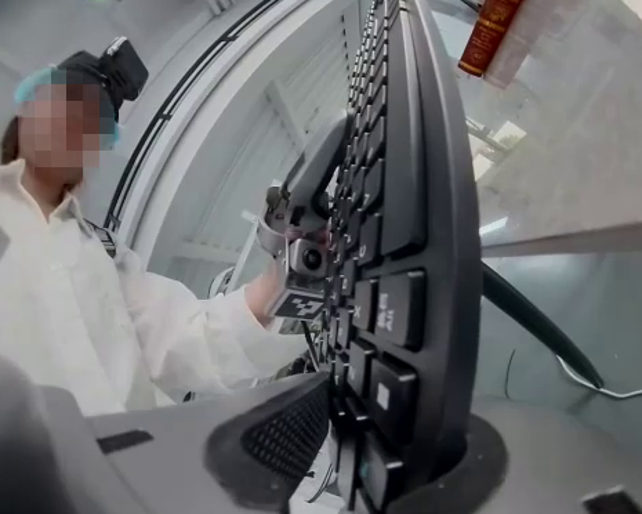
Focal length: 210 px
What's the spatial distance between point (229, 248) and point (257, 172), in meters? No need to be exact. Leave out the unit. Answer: 1.11
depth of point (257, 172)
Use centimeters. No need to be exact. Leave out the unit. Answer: 271
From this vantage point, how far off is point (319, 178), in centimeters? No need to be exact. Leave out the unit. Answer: 17
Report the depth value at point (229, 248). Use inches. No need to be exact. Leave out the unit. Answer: 115
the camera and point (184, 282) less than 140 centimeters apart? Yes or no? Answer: no
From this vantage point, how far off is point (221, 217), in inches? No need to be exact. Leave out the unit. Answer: 99
